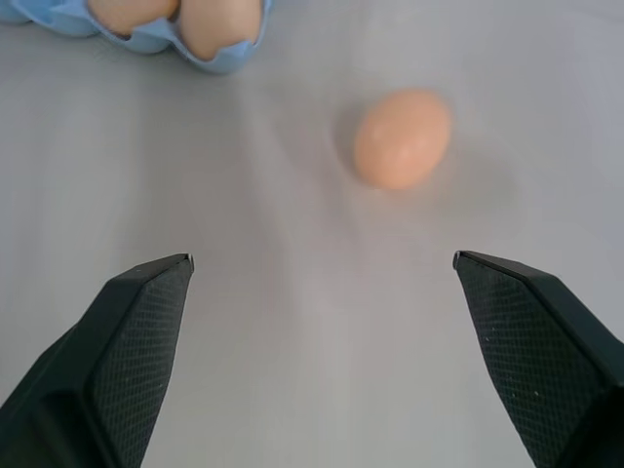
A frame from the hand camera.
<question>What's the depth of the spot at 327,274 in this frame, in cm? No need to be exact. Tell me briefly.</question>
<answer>Depth: 19 cm.</answer>
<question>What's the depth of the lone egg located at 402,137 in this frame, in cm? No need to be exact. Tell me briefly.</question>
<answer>Depth: 18 cm.</answer>
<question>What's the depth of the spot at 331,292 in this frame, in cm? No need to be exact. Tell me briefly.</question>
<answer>Depth: 19 cm.</answer>
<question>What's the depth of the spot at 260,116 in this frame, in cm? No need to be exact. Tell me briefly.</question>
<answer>Depth: 22 cm.</answer>
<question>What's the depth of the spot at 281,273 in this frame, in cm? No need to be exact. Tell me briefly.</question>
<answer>Depth: 19 cm.</answer>
